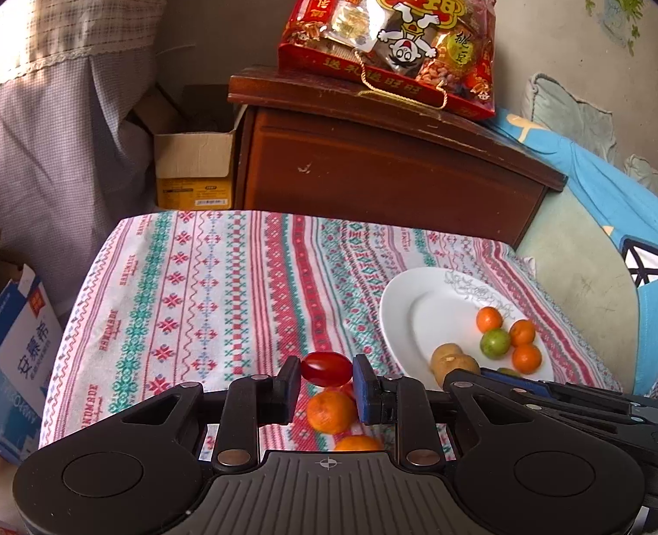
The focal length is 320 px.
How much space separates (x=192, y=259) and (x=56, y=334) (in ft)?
1.09

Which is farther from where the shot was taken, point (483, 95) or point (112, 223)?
point (483, 95)

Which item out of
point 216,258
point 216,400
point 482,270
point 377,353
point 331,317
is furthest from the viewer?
point 482,270

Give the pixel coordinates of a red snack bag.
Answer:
(394, 43)

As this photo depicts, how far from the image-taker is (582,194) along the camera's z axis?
372 millimetres

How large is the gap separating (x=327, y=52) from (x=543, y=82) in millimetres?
500

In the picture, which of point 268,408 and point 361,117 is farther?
point 361,117

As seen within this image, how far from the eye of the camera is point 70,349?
0.610 feet

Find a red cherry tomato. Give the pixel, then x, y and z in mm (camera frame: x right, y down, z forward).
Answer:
(326, 369), at (-1, 46, 142)

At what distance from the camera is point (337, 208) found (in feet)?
1.31

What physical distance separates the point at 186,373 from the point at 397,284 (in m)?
0.22

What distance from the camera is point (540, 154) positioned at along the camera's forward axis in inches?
18.00

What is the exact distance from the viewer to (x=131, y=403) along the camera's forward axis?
0.568 ft

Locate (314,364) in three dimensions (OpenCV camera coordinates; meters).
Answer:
(-0.007, 0.044, 0.142)

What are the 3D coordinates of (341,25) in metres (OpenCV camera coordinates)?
(0.019, -0.399, 0.423)

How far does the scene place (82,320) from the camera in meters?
0.21

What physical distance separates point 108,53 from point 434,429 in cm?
50.5

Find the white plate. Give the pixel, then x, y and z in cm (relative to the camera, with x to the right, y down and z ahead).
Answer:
(411, 303), at (8.3, 3.5, 31.6)

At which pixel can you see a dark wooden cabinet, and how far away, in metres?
(372, 169), 0.374 metres

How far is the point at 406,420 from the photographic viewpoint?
2.96 inches

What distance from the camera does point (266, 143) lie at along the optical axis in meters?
0.34
